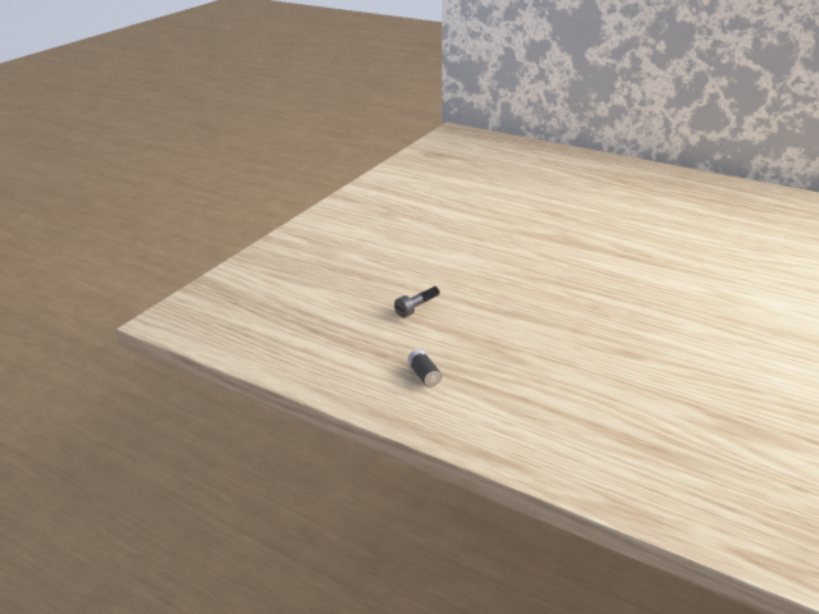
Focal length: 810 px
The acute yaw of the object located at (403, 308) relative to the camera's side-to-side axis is 42°.
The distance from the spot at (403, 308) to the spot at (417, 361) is 13.4 cm.
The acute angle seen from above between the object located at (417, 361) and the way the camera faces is 24°.
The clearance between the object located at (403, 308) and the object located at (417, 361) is 10.2 cm.
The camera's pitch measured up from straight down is 57°.
